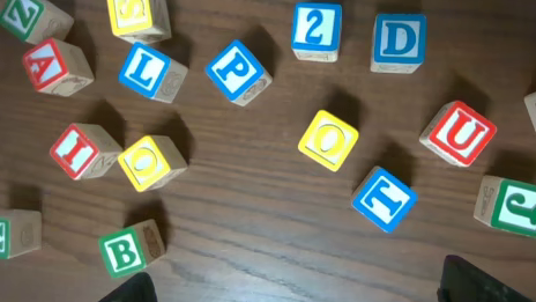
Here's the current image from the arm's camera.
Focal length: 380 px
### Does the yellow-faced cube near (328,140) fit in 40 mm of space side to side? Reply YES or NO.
YES

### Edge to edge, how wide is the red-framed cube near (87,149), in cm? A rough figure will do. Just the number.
4

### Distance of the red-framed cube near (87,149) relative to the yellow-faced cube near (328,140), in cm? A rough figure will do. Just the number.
17

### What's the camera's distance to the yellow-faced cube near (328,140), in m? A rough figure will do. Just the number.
0.24

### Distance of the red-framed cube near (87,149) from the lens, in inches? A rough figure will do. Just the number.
10

